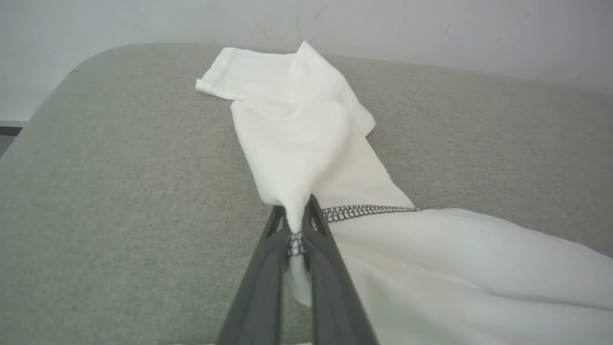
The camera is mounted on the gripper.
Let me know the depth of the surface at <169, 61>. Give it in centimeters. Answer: Around 27.5 cm.
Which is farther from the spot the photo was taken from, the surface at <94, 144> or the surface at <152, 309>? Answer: The surface at <94, 144>.
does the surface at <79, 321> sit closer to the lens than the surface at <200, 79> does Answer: Yes.
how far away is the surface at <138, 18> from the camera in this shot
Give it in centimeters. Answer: Around 39.9 cm.
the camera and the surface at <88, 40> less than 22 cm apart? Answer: No.
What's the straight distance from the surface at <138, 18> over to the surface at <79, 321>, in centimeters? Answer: Around 48.9 cm.
